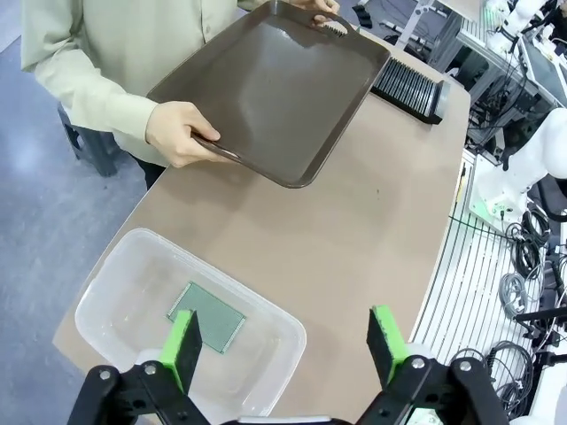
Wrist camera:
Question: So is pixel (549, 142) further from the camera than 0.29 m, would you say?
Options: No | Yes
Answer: Yes

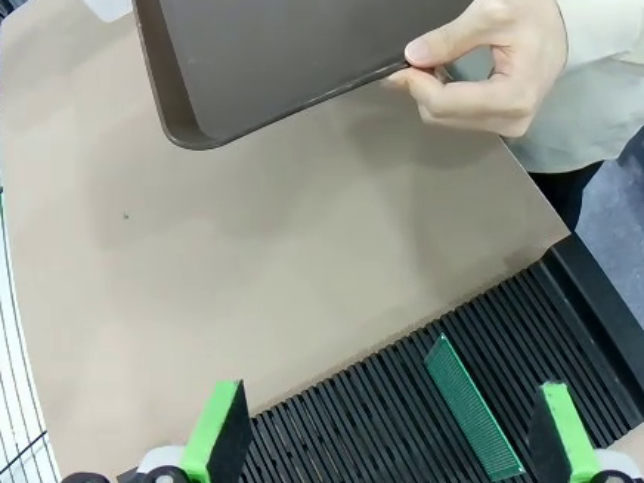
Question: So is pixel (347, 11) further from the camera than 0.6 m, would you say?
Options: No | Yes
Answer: No

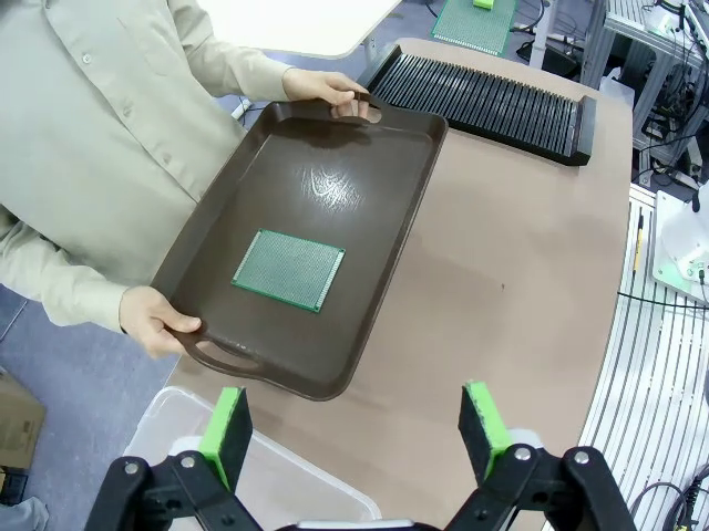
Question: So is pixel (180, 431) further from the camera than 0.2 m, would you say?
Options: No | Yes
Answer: Yes

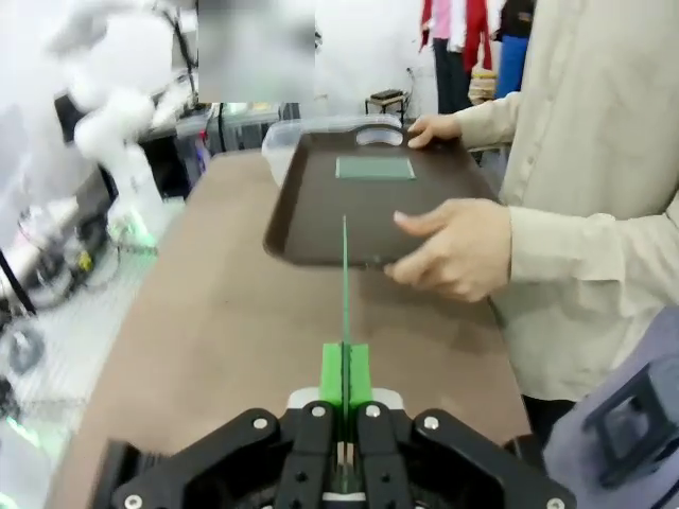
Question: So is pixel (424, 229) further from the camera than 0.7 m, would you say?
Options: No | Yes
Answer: No

